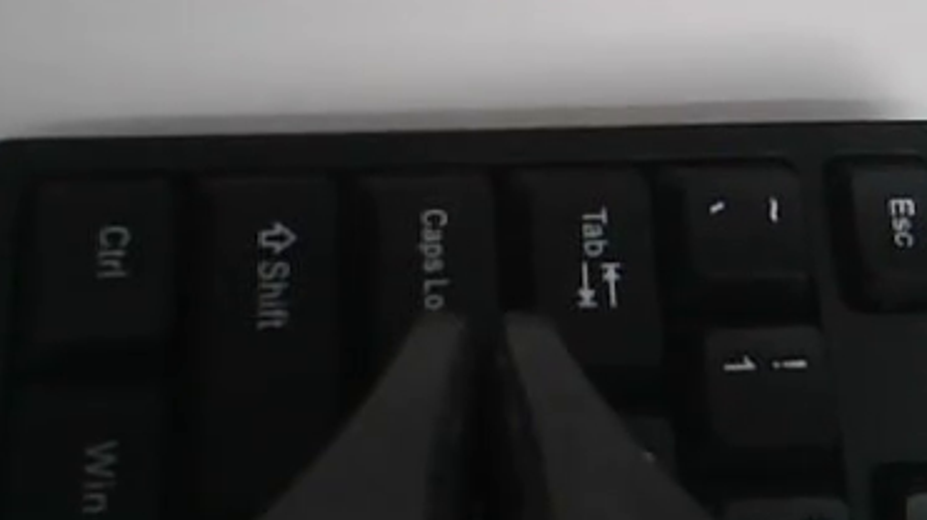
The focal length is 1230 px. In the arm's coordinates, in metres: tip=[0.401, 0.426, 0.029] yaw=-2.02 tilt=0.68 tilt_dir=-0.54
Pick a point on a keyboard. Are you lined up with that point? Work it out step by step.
Keyboard: at (136, 333)
Going straight down, the gripper lands at: (448, 483)
Gap right in the image ≈ -0.037 m
Gap up in the image ≈ 0.015 m
Image right, in the arm's axes = (cos(yaw), sin(yaw)) = (cos(-2.02), sin(-2.02)) = (-0.434, -0.901)
Image up, in the arm's axes = (-sin(yaw), cos(yaw)) = (0.901, -0.434)
Move = gap right * image right + gap up * image up = -0.037 * (-0.434, -0.901) + 0.015 * (0.901, -0.434) = (0.030, 0.027) m
New position = tip + move = (0.401, 0.426) + (0.030, 0.027) = (0.431, 0.453) m
Length of the move = sqrt(0.030^2 + 0.027^2) = 0.040 m
Lined up (within 0.02 m)? 0.040 >= 0.02, so no
